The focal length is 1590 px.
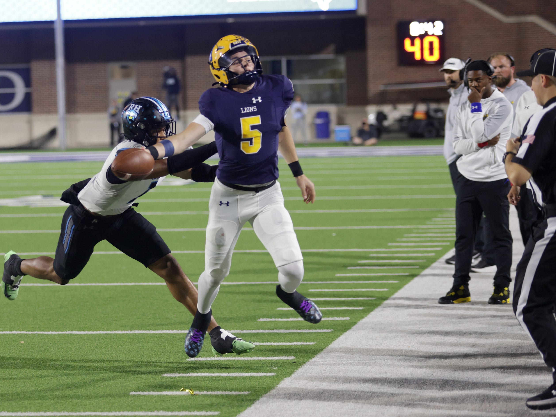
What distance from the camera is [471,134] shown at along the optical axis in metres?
13.1

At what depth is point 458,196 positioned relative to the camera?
13432 mm

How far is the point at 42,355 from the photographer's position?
34.5 feet

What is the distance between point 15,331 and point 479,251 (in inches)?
256

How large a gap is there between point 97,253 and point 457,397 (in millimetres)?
11611

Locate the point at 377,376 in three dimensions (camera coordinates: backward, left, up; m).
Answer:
(-9.19, -0.58, -0.97)

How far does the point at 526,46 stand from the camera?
65.3m

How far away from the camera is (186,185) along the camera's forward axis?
3628 cm

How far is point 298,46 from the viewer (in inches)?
2763

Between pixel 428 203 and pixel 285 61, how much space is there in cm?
4378

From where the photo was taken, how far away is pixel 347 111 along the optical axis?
70191mm

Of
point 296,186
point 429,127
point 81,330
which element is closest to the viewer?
point 81,330

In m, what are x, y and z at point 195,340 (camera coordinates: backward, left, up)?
(-10.02, 0.52, -0.83)

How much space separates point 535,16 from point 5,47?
77.8ft

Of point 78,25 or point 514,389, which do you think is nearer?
point 514,389

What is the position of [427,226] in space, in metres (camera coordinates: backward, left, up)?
(-22.08, -2.07, -0.25)

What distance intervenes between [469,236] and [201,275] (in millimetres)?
3632

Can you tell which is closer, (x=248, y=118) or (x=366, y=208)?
(x=248, y=118)

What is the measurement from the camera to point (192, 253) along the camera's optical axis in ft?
62.5

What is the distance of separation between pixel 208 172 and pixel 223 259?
703 mm

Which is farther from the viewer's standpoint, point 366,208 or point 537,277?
point 366,208

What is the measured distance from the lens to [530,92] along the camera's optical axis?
543 inches

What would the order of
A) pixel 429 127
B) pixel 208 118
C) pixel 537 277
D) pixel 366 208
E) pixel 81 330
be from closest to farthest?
pixel 537 277 < pixel 208 118 < pixel 81 330 < pixel 366 208 < pixel 429 127
